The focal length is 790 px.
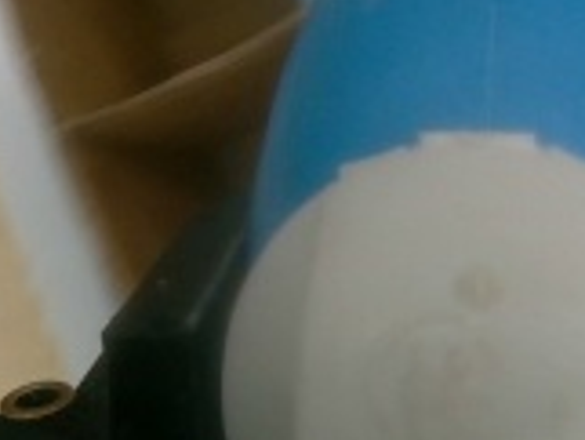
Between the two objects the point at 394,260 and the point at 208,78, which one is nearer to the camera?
the point at 394,260

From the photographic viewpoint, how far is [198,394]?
0.076 m

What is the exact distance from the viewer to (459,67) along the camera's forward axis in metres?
0.072

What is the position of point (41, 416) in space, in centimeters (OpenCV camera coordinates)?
(-2.1, 1.7, 7.2)

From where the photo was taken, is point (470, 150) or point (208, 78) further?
point (208, 78)

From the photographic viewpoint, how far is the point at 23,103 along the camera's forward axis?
470 millimetres

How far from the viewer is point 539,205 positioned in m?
0.062

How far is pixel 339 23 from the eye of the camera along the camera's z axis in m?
0.084

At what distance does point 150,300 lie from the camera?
0.265ft

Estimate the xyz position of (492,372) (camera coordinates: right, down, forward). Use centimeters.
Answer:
(1.5, 1.1, 5.7)

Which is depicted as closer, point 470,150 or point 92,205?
point 470,150

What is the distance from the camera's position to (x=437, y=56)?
0.073m

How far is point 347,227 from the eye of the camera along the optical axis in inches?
2.62

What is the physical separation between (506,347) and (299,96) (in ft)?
0.122

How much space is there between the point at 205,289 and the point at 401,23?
3.3 cm

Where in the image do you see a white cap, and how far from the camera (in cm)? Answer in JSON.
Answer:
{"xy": [488, 398], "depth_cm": 5.7}

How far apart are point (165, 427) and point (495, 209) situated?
37 millimetres

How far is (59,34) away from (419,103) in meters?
0.267
